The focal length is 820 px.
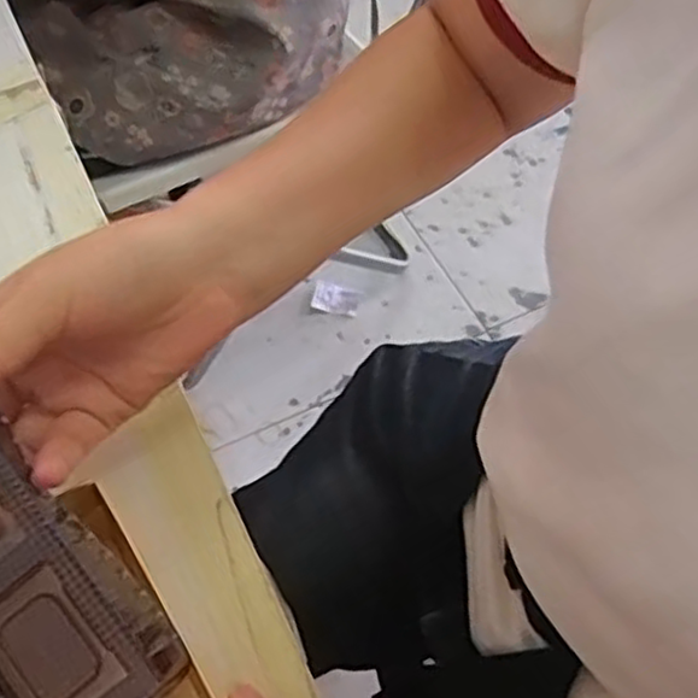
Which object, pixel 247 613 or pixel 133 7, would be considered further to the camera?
pixel 133 7

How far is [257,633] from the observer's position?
0.960ft

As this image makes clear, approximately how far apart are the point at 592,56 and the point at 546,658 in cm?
26.1

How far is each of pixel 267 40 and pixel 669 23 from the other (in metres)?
0.575

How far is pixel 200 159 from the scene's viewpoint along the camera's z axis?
0.818m

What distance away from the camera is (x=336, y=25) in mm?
831

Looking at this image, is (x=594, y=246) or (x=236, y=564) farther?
(x=236, y=564)

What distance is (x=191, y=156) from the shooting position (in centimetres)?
80.9

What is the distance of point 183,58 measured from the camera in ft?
2.496

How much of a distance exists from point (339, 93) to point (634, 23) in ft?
0.460

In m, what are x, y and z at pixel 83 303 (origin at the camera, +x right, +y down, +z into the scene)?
(-0.087, -0.015, 0.264)

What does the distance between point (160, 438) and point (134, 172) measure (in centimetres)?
52.4

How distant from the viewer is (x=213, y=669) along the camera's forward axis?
0.289 metres

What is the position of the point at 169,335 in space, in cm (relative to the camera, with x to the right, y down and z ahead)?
(-6.4, -0.5, 28.7)

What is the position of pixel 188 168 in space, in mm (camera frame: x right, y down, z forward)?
(-161, -182, 816)

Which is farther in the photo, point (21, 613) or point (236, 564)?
point (236, 564)

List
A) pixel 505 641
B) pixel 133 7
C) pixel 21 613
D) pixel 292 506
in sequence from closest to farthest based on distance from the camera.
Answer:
pixel 21 613 < pixel 505 641 < pixel 292 506 < pixel 133 7

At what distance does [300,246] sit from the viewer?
0.321 m

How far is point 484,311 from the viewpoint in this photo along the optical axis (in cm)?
124.2

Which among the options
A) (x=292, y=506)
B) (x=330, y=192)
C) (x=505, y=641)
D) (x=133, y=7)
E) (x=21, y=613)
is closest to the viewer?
(x=21, y=613)

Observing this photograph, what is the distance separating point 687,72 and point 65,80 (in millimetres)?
635

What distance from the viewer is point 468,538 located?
17.71 inches

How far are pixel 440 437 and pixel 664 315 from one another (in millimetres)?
259
